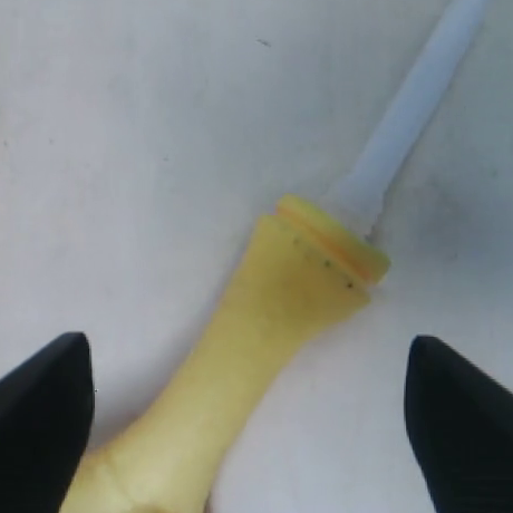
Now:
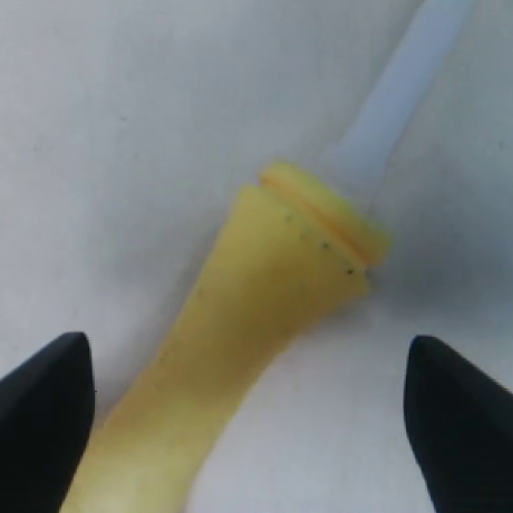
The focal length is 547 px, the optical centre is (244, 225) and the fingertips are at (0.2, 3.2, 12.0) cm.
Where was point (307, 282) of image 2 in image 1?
[312, 295]
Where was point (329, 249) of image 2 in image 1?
[331, 266]
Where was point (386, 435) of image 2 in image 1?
[391, 431]
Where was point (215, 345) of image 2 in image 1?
[236, 348]
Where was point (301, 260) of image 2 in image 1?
[306, 276]
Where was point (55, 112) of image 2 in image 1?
[106, 154]
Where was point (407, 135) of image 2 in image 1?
[410, 164]
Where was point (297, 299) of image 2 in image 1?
[305, 307]
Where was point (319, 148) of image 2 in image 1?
[330, 179]
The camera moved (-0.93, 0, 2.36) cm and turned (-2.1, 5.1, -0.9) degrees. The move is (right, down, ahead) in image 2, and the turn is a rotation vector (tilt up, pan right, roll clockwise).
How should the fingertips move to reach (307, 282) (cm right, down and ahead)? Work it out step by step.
In image 1: (312, 295)
Lens distortion: small
Without the rotation = (312, 295) rotated by (2.1, -5.1, 0.9) degrees = (262, 275)
Parallax in x = 262 - 307 = -45 px
Pixels from centre = 262 - 244 = 18 px
Depth = (focal length × move right - pixels from centre × move ahead) / parallax = (547 × (-0.93) - 18 × 2.36) / (-45) = (-508.71 - 42.48) / (-45) = -551.19 / (-45) = 12.2 cm
Right of the camera = (x - centre x) × depth / focal length = (307 - 244) × 12.2 / 547 = 1.4 cm
Down from the camera = (y - centre y) × depth / focal length = (282 - 225) × 12.2 / 547 = 1.3 cm
From the fingertips = (right, down, depth) - fingertips = (1.4, 1.3, 12.2) - (0.2, 3.2, 12.0) = (1.2, -1.9, 0.2) cm
Is that point where the fingertips would close? maybe
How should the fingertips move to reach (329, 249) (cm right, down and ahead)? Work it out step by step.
In image 1: (331, 266)
Lens distortion: small
Without the rotation = (331, 266) rotated by (2.1, -5.1, 0.9) degrees = (281, 247)
Parallax in x = 281 - 329 = -48 px
Pixels from centre = 281 - 244 = 37 px
Depth = (focal length × move right - pixels from centre × move ahead) / parallax = (547 × (-0.93) - 37 × 2.36) / (-48) = (-508.71 - 87.32) / (-48) = -596.03 / (-48) = 12.4 cm
Right of the camera = (x - centre x) × depth / focal length = (329 - 244) × 12.4 / 547 = 1.9 cm
Down from the camera = (y - centre y) × depth / focal length = (249 - 225) × 12.4 / 547 = 0.5 cm
From the fingertips = (right, down, depth) - fingertips = (1.9, 0.5, 12.4) - (0.2, 3.2, 12.0) = (1.7, -2.7, 0.4) cm
Is that point where the fingertips would close? no
